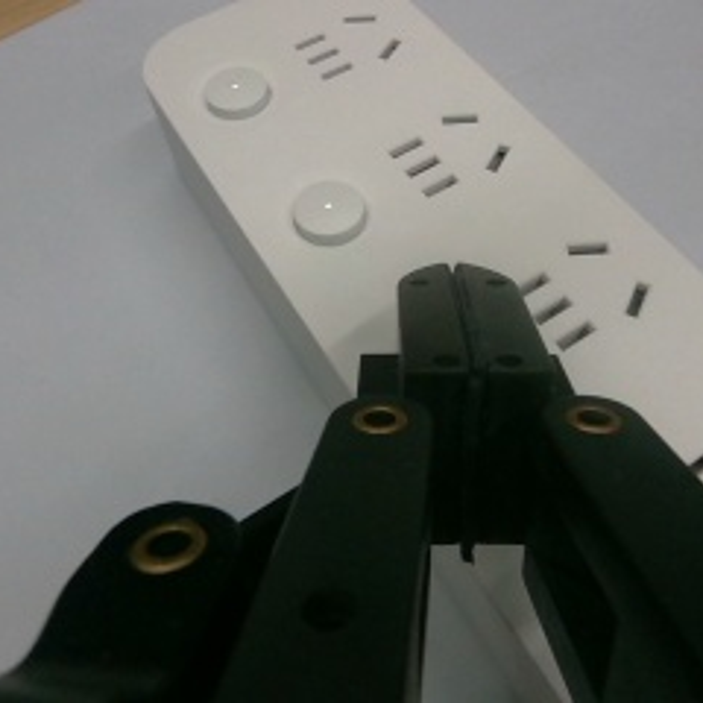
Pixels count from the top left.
Q1. I need the white power strip at the round button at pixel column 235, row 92. Do I move it left or right in the picture?
A1. left

Q2. Assess: is the round button narrow enough for a finger spread of 2.5 centimetres? Answer yes or no.
A2. yes

